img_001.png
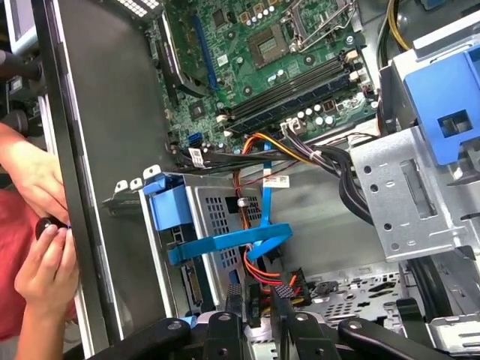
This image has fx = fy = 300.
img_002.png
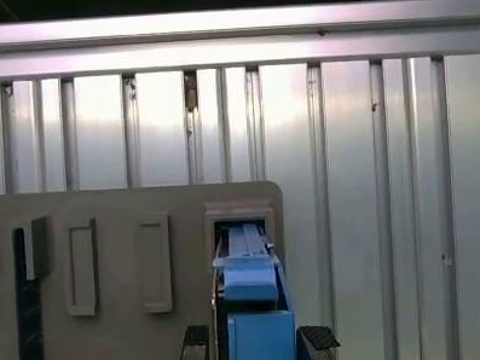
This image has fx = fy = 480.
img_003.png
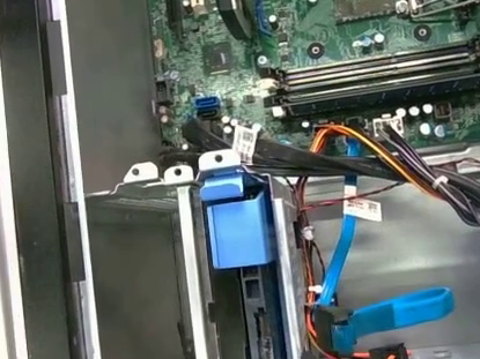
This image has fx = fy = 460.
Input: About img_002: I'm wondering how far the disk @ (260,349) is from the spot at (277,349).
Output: 0.5 cm
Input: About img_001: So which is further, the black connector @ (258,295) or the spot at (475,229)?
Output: The black connector @ (258,295) is further.
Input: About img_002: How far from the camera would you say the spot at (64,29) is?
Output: Close to 30.0 cm.
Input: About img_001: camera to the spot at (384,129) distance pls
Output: Approximately 23.5 cm.
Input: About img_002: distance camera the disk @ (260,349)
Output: I'd say 15.0 cm.
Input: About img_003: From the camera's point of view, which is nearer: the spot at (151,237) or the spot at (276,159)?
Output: The spot at (276,159) is closest.
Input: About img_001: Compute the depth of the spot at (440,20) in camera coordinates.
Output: That's 27.1 cm.
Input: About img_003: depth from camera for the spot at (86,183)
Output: 21.2 cm, roughly.
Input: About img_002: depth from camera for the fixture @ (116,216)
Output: It's about 29.7 cm away.
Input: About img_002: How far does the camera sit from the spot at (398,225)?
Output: The depth is 31.3 cm.
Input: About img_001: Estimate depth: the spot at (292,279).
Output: 19.4 cm from the camera.
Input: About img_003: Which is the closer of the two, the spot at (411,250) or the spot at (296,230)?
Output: The spot at (296,230) is the nearer one.
